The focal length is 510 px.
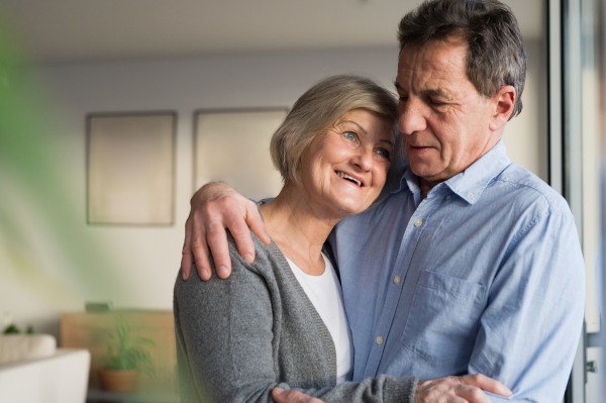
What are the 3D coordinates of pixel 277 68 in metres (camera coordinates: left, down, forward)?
(0.20, -1.03, 3.96)

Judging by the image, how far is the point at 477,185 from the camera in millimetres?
1085

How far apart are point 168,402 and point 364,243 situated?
1.90ft

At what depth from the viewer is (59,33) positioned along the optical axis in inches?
148

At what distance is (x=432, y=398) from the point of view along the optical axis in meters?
0.84

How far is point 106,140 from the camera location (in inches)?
173

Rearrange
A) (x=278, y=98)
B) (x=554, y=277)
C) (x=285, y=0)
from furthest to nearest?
1. (x=278, y=98)
2. (x=285, y=0)
3. (x=554, y=277)

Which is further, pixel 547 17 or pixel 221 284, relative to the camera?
pixel 547 17

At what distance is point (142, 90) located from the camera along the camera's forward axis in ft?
14.0

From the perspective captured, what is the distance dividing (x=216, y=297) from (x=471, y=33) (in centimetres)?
74

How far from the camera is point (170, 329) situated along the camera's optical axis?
396cm

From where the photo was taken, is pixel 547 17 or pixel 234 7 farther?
pixel 234 7

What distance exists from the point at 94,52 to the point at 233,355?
3.92 meters

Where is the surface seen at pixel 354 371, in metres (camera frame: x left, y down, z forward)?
(-0.11, 0.38, 1.14)

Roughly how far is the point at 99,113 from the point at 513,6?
10.9 ft

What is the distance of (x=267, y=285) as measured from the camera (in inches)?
38.6

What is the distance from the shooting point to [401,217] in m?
1.21

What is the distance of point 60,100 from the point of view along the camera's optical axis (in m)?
4.56

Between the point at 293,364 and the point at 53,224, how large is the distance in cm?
61

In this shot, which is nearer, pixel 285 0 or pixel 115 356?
pixel 285 0

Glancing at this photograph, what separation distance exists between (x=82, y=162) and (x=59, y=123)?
1.29 ft

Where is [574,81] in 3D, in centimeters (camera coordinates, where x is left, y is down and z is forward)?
(-120, -53, 226)

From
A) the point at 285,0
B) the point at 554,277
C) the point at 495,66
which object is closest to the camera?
the point at 554,277
